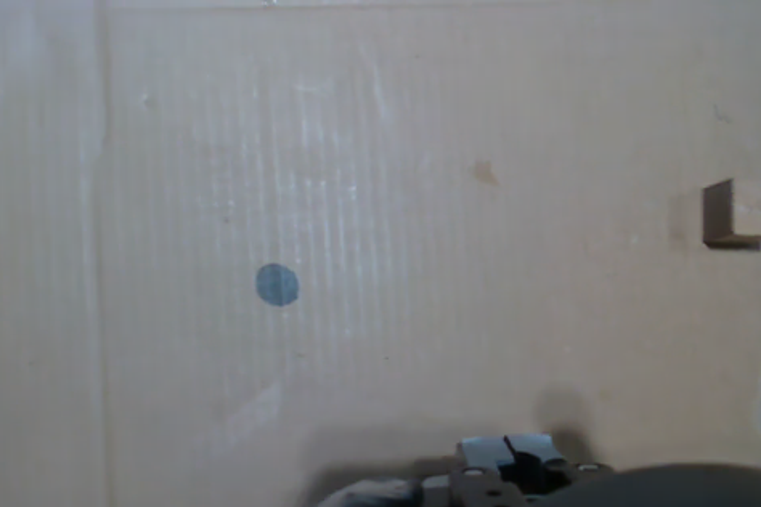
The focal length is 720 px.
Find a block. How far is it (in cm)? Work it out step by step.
Location: (745, 202)
Edge pixels: (745, 180), (745, 243)
Span in the image = 243 − 180 = 63 px
Physical span ≈ 3.1 cm
Depth = focal length × physical span / span in the image = 720 × 3.1 / 63 = 35.4 cm
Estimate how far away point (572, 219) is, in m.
0.387
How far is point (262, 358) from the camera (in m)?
0.365
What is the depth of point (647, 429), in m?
0.383
